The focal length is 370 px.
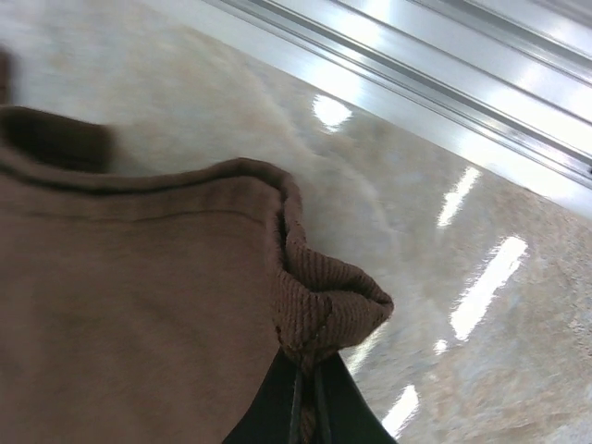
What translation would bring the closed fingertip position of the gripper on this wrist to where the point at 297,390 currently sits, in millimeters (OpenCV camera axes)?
(-2, -4, -28)

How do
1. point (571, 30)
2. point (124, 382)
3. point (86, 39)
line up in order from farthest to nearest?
1. point (124, 382)
2. point (86, 39)
3. point (571, 30)

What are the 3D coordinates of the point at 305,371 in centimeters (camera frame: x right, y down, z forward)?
(0.1, 3.1, 7.5)

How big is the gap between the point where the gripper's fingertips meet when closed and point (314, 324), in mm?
19

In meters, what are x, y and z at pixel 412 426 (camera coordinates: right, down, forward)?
(0.044, 0.080, 0.141)

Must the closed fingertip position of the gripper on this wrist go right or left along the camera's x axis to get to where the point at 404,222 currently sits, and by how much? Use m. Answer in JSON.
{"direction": "right", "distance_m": 0.034}

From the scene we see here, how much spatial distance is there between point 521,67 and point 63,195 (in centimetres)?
15.9

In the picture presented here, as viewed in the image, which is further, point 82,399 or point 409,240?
point 82,399

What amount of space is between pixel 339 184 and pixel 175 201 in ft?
0.19

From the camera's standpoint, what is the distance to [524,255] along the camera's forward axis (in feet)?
0.40

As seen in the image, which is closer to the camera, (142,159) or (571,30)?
(571,30)

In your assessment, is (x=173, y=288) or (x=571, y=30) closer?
(x=571, y=30)

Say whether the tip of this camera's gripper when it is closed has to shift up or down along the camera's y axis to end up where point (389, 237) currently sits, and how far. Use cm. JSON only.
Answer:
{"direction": "up", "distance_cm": 3.0}

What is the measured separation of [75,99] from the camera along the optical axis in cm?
13.6

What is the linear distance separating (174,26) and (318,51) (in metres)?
0.05

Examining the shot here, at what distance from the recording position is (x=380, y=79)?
117mm

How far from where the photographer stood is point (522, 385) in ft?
0.43

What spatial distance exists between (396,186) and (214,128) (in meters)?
0.07

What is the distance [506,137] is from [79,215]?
0.15m

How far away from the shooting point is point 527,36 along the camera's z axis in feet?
0.36

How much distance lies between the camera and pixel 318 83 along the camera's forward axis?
0.12 m

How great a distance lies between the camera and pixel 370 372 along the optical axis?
139 mm

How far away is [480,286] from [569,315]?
0.101 feet

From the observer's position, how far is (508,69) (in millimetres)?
110

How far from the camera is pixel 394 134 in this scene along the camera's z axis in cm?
12.0

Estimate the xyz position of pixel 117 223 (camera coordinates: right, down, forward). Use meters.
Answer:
(-0.068, 0.000, 0.134)

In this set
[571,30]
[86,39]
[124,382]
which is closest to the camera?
[571,30]
